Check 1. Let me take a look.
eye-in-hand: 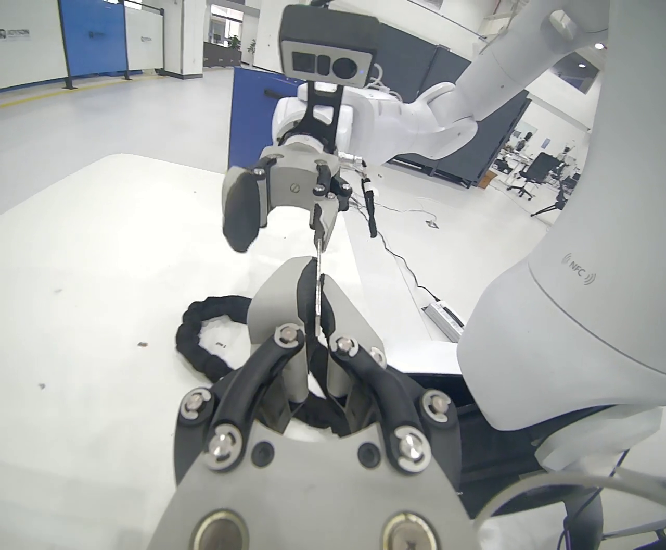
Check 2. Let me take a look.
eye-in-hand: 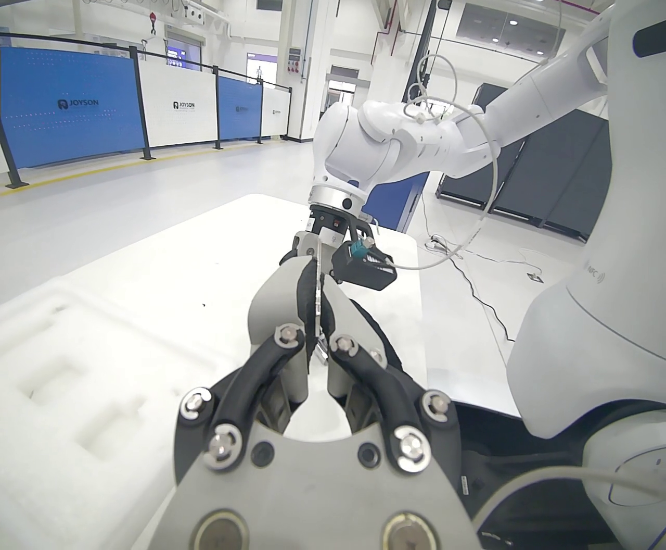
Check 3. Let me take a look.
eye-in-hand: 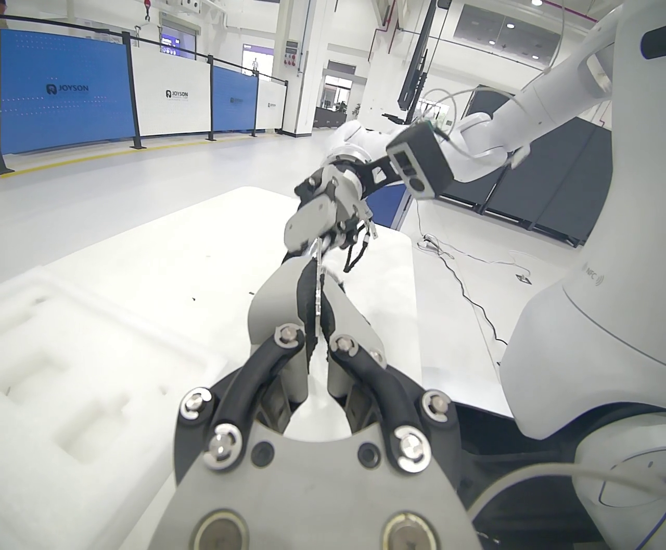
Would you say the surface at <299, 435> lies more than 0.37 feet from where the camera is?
yes
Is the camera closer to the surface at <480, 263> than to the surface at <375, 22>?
yes
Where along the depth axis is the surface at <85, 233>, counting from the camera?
4.6 feet from the camera.
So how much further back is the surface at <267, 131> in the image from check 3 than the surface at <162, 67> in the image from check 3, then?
Estimated 8.7 feet.
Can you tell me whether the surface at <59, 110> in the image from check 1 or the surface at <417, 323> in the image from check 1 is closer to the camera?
The surface at <417, 323> in the image from check 1 is closer to the camera.
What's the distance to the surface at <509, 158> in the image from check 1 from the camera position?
About 16.9 feet.
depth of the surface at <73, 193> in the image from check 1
Depth: 1.4 feet.
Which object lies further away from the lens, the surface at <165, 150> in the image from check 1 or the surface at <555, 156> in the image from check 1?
The surface at <555, 156> in the image from check 1 is deeper.
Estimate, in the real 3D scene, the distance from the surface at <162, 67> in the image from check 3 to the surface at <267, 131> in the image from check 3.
My estimate is 9.3 feet.
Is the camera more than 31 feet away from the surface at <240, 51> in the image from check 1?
no
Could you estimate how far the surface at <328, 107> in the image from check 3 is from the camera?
20.5 feet.
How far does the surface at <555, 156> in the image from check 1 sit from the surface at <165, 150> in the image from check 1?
22.2 feet
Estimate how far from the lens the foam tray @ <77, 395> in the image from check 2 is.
It's 0.7 feet away.
